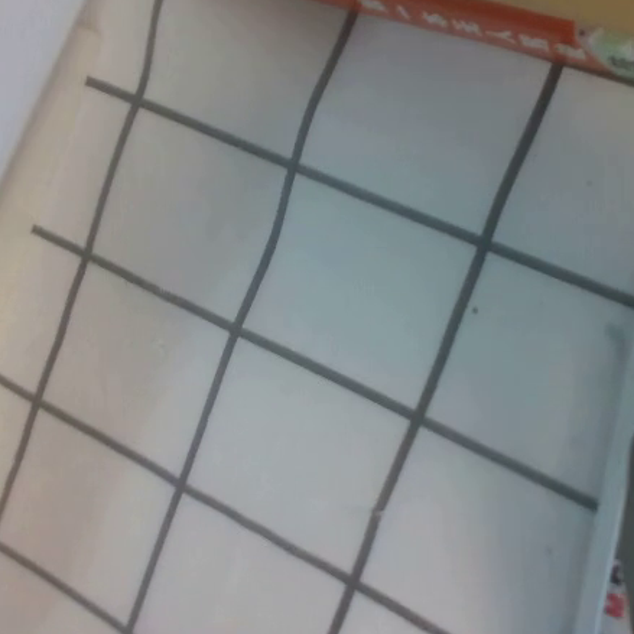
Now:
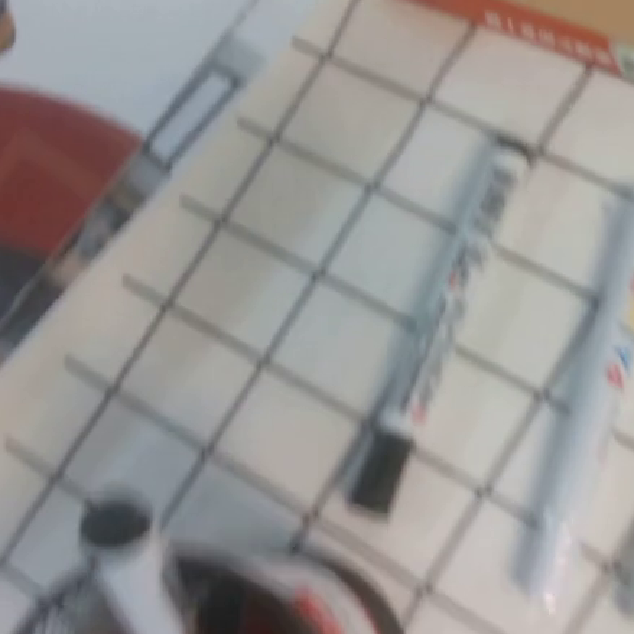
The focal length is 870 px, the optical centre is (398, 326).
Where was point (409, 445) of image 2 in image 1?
out of view
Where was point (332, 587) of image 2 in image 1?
out of view
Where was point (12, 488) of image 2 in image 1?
out of view
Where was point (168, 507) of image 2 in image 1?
out of view
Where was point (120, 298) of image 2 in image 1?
out of view
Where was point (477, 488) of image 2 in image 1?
out of view
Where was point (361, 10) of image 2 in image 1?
[175, 13]
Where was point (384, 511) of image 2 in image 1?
out of view
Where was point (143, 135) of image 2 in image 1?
out of view
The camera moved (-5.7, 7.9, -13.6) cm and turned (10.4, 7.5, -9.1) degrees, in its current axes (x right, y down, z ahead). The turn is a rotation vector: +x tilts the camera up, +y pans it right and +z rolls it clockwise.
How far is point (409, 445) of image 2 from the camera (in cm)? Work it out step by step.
Same point in image 1: out of view, so can't triangulate
Estimated depth ≈ 30.5 cm
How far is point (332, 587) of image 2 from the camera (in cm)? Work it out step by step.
Same point in image 1: out of view, so can't triangulate
Estimated depth ≈ 26.0 cm
